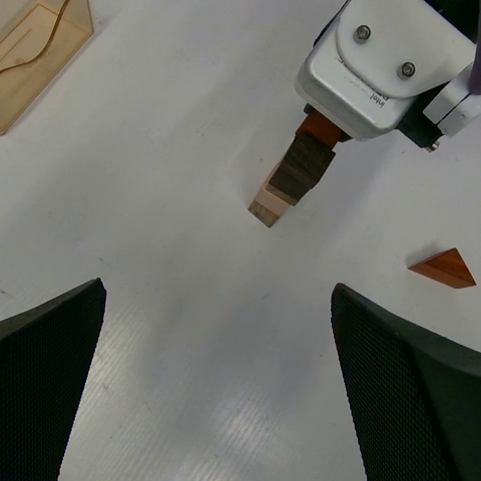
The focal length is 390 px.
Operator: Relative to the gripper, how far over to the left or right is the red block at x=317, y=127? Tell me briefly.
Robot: For the red block at x=317, y=127: 0.067m right.
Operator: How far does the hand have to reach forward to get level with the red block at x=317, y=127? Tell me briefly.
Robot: Roughly 0.167m.
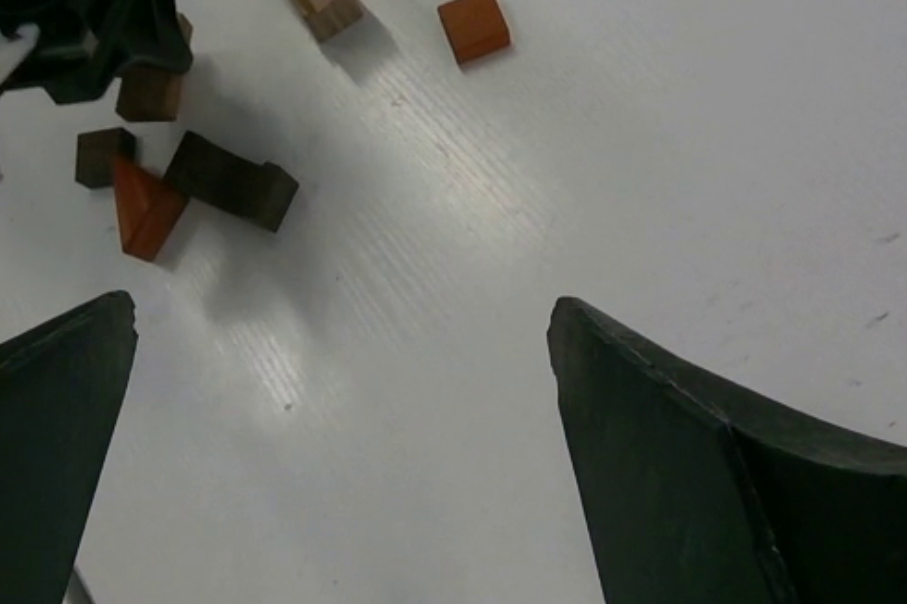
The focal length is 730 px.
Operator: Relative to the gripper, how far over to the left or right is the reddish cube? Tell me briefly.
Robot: For the reddish cube: 0.060m right.
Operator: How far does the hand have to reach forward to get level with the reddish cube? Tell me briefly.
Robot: Roughly 0.236m.
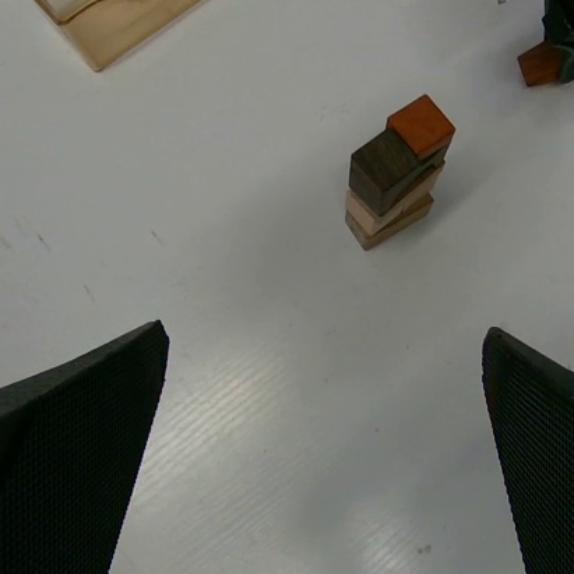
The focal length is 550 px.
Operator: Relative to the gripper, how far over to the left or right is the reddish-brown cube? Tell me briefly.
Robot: For the reddish-brown cube: 0.050m right.
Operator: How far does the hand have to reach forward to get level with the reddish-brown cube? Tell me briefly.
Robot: Roughly 0.188m.
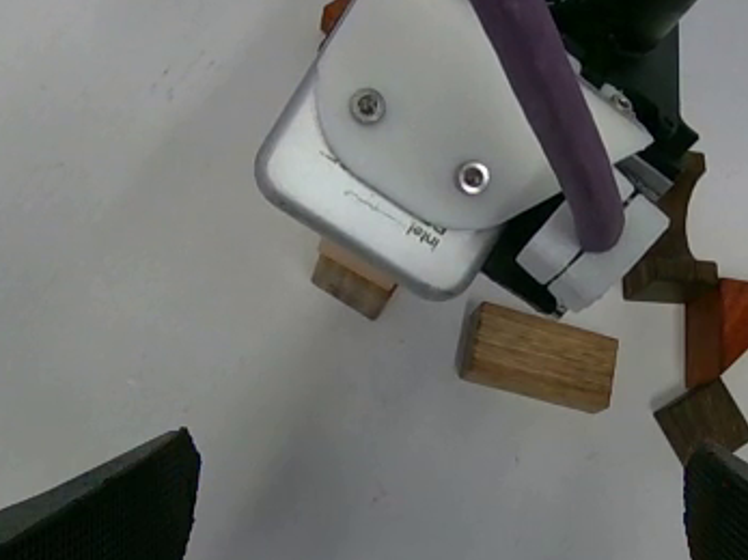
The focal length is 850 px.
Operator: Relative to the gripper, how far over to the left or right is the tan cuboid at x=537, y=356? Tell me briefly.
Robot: For the tan cuboid at x=537, y=356: 0.031m right.
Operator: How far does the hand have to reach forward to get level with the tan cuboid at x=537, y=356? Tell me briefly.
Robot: Roughly 0.130m.
